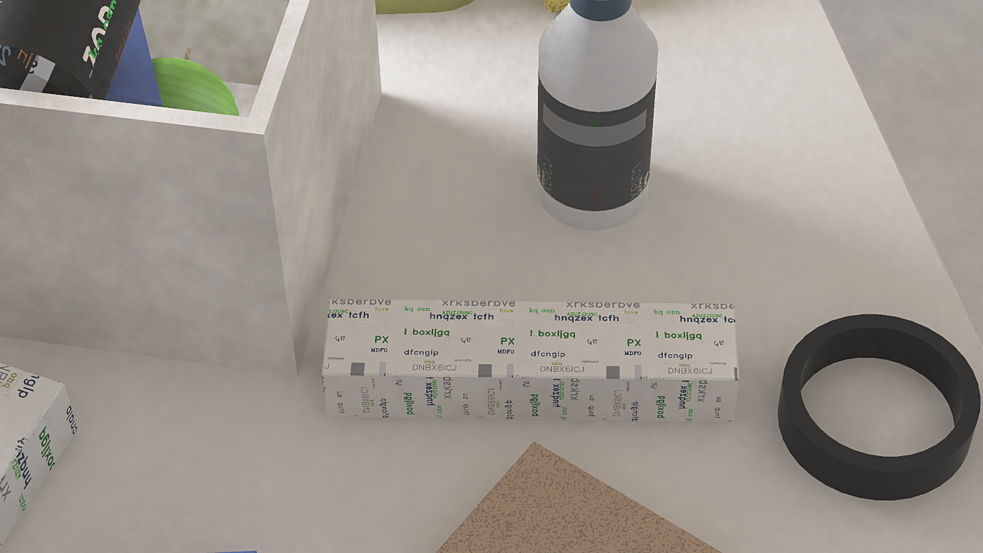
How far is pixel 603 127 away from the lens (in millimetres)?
981

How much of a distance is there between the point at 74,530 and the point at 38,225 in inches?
5.60

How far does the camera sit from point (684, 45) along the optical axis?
44.41 inches

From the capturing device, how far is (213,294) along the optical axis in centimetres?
94.1

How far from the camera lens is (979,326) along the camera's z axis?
1.926 meters

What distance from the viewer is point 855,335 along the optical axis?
0.969m

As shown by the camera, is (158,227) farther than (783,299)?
No

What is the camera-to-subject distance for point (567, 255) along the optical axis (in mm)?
1028

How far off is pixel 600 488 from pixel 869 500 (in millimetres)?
129

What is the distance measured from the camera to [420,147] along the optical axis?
107.9 cm

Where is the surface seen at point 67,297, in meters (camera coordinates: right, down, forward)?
(-0.205, 0.010, 0.963)

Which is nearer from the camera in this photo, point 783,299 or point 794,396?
point 794,396

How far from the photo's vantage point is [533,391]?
0.943m

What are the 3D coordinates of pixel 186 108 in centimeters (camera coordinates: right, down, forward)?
(-14.7, -8.1, 96.4)

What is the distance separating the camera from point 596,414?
0.956 meters

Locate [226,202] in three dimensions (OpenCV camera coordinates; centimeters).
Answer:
(-11.8, -3.3, 88.8)

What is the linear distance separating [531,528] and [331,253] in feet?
0.684

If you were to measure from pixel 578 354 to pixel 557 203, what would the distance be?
118 mm

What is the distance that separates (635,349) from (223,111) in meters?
0.233

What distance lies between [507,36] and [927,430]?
1.116ft

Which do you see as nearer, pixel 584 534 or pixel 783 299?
pixel 584 534
